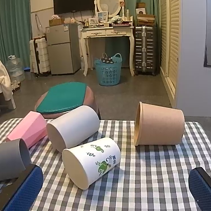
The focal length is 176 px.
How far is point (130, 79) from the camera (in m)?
2.285
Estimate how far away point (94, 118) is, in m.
0.372
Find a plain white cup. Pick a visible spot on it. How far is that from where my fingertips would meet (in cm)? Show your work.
Where the fingertips would meet: at (118, 164), depth: about 12.9 cm
Plain white cup: at (73, 131), depth: about 33.1 cm
Ahead = object depth - fingertip depth = 33.1 - 12.9 = 20.2 cm
Right of the fingertips: about -8.5 cm
Down from the fingertips: about -0.7 cm
Total distance = sqrt(ahead^2 + right^2 + down^2) = sqrt(20.2^2 + (-8.5)^2 + (-0.7)^2) = 21.9 cm
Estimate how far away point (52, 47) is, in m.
2.437
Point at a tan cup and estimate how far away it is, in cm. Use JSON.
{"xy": [159, 124], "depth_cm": 31.1}
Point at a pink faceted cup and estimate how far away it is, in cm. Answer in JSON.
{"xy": [28, 130], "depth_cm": 34.5}
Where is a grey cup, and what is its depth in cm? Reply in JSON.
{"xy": [3, 160], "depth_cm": 24.9}
